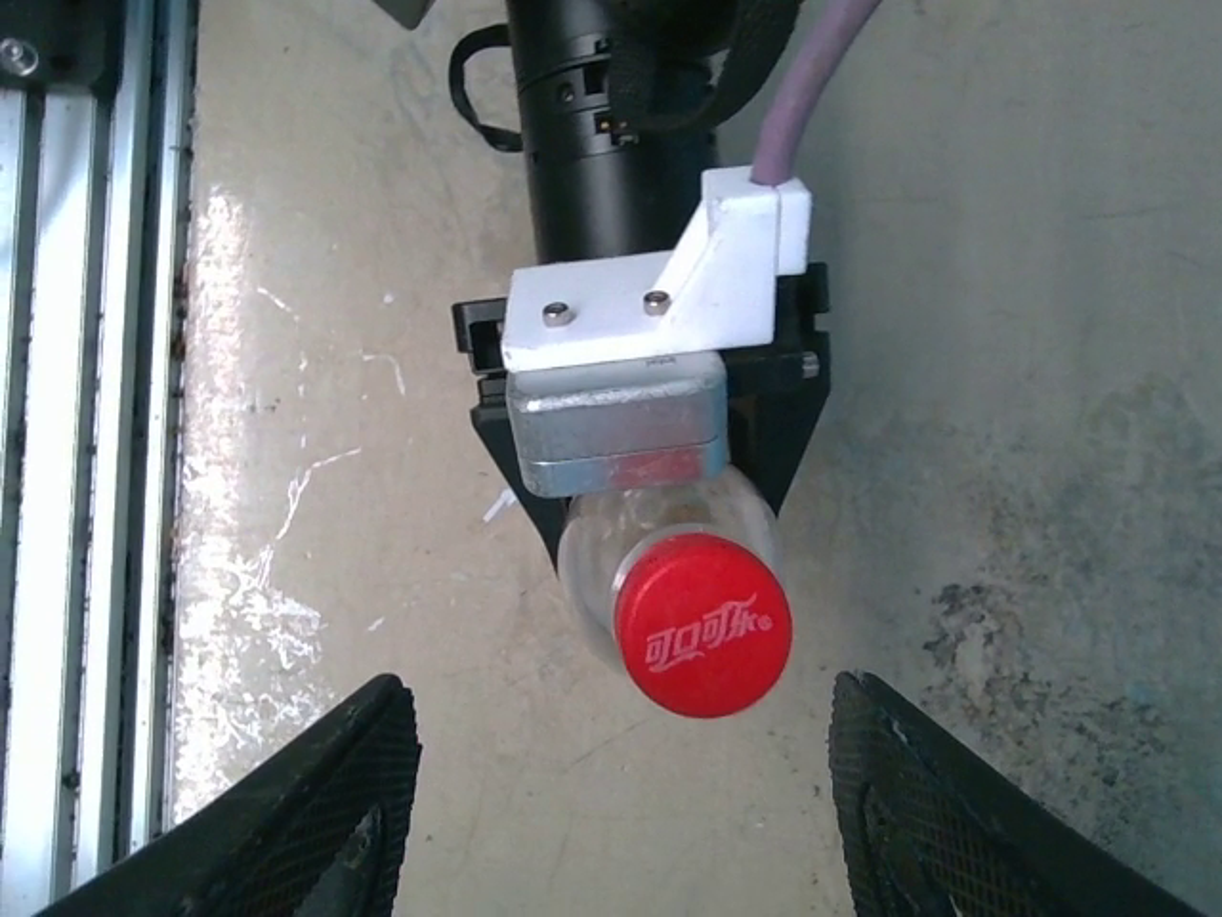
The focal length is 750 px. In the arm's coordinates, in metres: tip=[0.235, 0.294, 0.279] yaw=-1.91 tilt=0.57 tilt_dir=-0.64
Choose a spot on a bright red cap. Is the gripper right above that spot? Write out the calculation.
Bright red cap: at (701, 625)
Going straight down, the gripper lands at: (521, 554)
Offset right in the picture ≈ 0.018 m
Offset up in the picture ≈ 0.006 m (as if seen from straight overhead; perspective puts the point's pixel below the landing spot)
Picture right, in the arm's axes = (cos(yaw), sin(yaw)) = (cos(-1.91), sin(-1.91)) = (-0.333, -0.943)
Picture up, in the arm's axes = (-sin(yaw), cos(yaw)) = (0.943, -0.333)
Move = offset right × picture right + offset up × picture up = 0.018 × (-0.333, -0.943) + 0.006 × (0.943, -0.333) = (0.000, -0.019) m
New position = tip + move = (0.235, 0.294) + (0.000, -0.019) = (0.235, 0.275) m
Distance to move = √(0.000² + (-0.019)²) = 0.019 m
Lined up (within 0.02 m)? 0.019 < 0.02, so yes
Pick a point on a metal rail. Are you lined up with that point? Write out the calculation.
Metal rail: at (77, 478)
Going straight down, the gripper lands at: (521, 554)
Offset right in the picture ≈ -0.201 m
Offset up in the picture ≈ 0.038 m
Picture right, in the arm's axes = (cos(yaw), sin(yaw)) = (cos(-1.91), sin(-1.91)) = (-0.333, -0.943)
Picture up, in the arm's axes = (-sin(yaw), cos(yaw)) = (0.943, -0.333)
Move = offset right × picture right + offset up × picture up = -0.201 × (-0.333, -0.943) + 0.038 × (0.943, -0.333) = (0.103, 0.177) m
New position = tip + move = (0.235, 0.294) + (0.103, 0.177) = (0.338, 0.471) m
Distance to move = √(0.103² + 0.177²) = 0.205 m
Lined up (within 0.02 m)? 0.205 ≥ 0.02, so no
